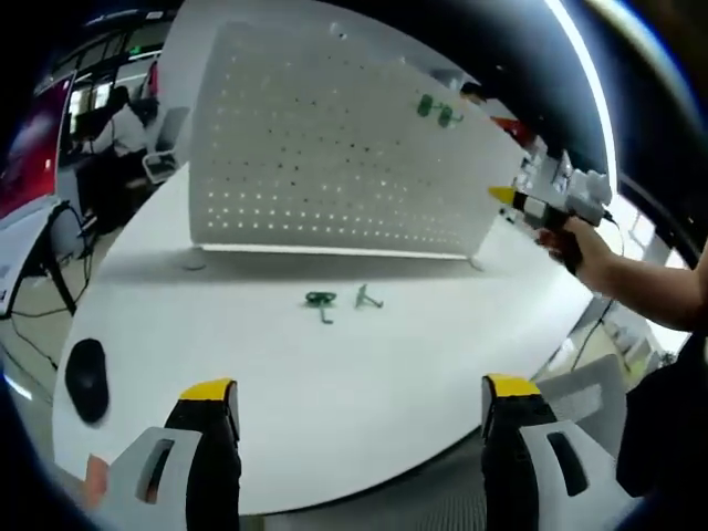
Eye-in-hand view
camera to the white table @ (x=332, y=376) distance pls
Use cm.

24.5cm

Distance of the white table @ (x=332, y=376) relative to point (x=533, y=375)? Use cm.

37.6cm

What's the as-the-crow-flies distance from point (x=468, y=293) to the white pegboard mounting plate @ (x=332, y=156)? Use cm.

39.6cm

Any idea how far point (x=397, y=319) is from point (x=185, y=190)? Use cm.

63.6cm

